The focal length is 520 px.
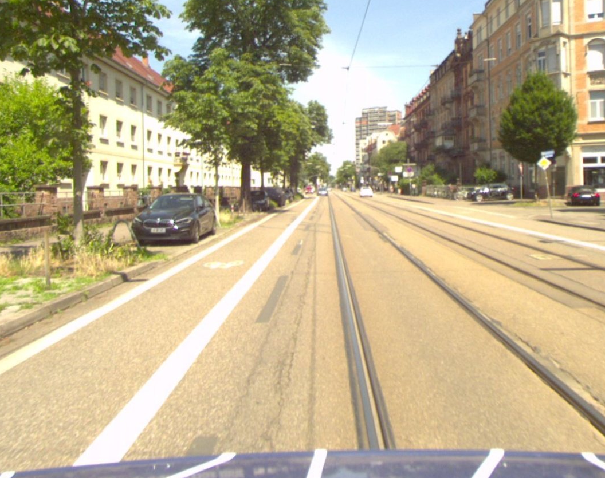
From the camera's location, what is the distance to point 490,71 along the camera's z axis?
52.8 m

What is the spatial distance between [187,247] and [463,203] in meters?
33.9

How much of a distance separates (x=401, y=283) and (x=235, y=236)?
395 inches

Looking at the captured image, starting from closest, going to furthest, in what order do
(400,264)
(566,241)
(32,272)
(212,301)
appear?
(212,301) < (32,272) < (400,264) < (566,241)

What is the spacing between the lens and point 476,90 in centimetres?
5649

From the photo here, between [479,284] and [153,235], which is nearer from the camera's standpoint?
[479,284]

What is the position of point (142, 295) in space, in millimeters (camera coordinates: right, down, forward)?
(-2609, 890, 8862)

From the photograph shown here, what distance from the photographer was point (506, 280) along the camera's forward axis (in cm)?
959

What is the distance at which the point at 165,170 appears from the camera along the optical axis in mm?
47246

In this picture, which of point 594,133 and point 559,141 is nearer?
point 559,141

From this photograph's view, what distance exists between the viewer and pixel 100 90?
33658 mm

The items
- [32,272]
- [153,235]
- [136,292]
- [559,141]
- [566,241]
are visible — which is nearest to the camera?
[136,292]

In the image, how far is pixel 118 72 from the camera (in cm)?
3652

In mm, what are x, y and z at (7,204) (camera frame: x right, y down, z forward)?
(-8409, -1050, 15321)

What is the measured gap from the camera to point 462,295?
826 centimetres

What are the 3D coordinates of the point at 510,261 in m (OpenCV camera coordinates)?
(4.73, 0.49, 11.66)

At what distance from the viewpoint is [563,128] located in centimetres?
3306

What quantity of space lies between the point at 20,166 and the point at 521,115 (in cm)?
2956

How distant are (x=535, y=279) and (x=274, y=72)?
19.3 m

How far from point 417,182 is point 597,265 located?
57.9 metres

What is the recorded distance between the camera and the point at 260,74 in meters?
25.6

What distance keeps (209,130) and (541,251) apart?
581 inches

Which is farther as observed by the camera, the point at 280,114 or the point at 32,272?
the point at 280,114
